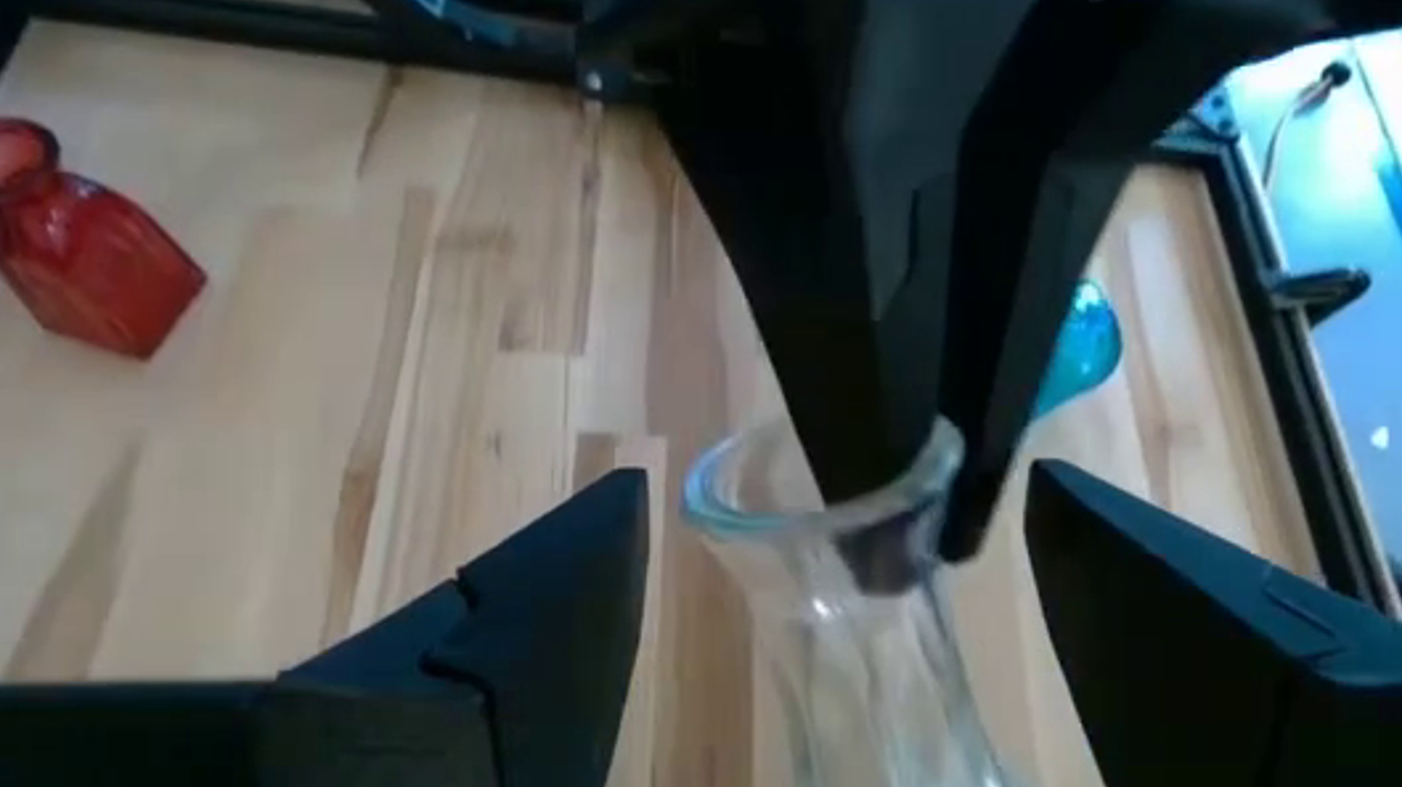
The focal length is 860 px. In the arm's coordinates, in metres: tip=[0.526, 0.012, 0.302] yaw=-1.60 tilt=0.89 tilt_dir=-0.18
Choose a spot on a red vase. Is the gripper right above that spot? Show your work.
Red vase: pixel (91, 261)
Spot straight below the gripper: (842, 498)
Error right in the image: about -0.252 m
Error up in the image: about 0.172 m
Image right, in the arm's axes = (cos(yaw), sin(yaw)) = (cos(-1.60), sin(-1.60)) = (-0.029, -1.000)
Image up, in the arm's axes = (-sin(yaw), cos(yaw)) = (1.000, -0.029)
Move = error right * image right + error up * image up = -0.252 * (-0.029, -1.000) + 0.172 * (1.000, -0.029) = (0.179, 0.247) m
Goal = tip + move = (0.526, 0.012) + (0.179, 0.247) = (0.705, 0.259) m
Length of the move = sqrt(0.179^2 + 0.247^2) = 0.305 m
Lined up (within 0.02 m)? 0.305 >= 0.02, so no
